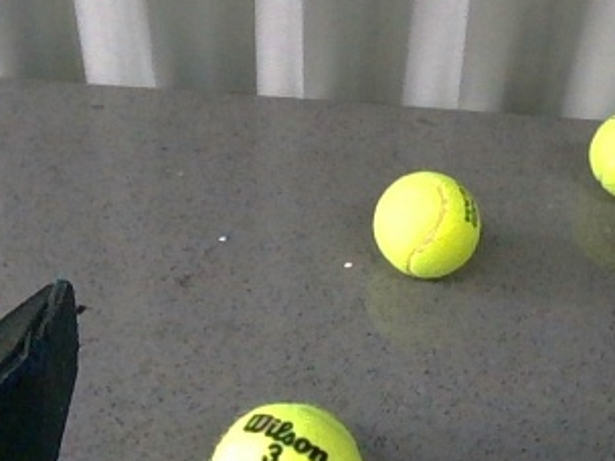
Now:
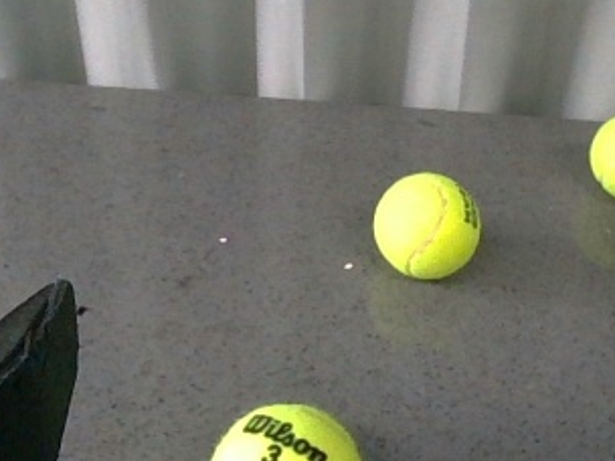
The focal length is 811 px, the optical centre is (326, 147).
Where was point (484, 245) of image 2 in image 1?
[484, 244]
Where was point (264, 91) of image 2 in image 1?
[263, 90]
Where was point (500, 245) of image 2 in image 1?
[500, 244]
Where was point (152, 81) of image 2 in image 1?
[151, 80]
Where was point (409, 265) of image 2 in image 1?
[409, 264]
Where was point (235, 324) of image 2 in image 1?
[235, 323]
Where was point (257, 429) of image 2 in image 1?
[258, 428]
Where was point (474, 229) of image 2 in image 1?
[474, 228]
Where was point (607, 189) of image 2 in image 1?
[607, 187]
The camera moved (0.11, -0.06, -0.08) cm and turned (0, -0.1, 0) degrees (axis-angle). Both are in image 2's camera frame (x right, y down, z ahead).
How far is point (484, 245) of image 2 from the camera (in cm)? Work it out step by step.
In image 1: (484, 244)
Lens distortion: small
With the camera's turn undone = (484, 244) rotated by (0, 0.1, 0) degrees = (485, 244)
Shift in x = 485 − 484 = 1 px, too small to triangulate
Estimated depth ≈ 55.1 cm
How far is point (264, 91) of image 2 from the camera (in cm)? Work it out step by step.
In image 1: (263, 90)
Lens distortion: small
With the camera's turn undone = (263, 90) rotated by (0, 0.1, 0) degrees = (264, 90)
Shift in y = 90 − 91 = -1 px, too small to triangulate
Estimated depth ≈ 72.7 cm
